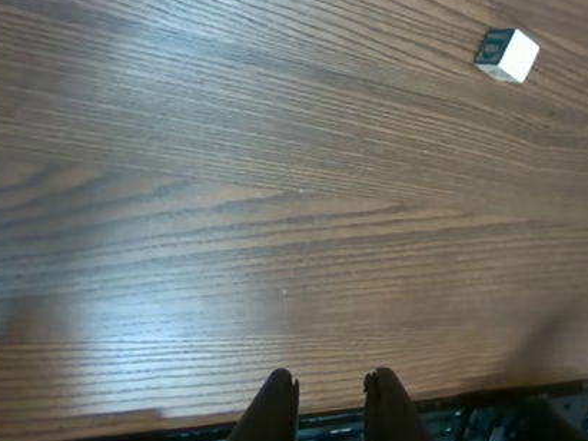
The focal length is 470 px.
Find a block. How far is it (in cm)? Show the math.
Location: (510, 50)
Endpoints: (483, 43), (531, 66)
Span in the image = √((531 − 483)² + (66 − 43)²) = 53 px
Real span ≈ 4.1 cm
Distance = focal length × real span ÷ span in the image = 470 × 4.1 ÷ 53 = 36.4 cm
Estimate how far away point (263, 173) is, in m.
0.333
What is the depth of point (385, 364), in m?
0.445
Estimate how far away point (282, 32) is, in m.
0.305
